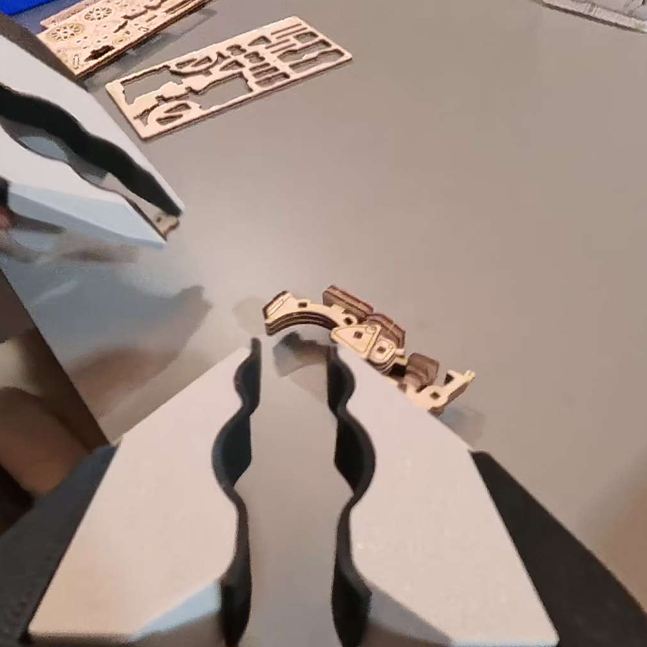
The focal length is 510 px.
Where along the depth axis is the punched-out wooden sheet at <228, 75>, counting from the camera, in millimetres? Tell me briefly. Close to 403 millimeters.
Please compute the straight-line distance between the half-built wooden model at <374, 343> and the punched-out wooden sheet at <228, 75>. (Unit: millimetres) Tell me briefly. About 288 millimeters apart.
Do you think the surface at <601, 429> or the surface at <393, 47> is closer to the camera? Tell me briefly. Should be the surface at <601, 429>.
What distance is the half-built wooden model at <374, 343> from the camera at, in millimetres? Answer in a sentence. I'd say 203 millimeters.
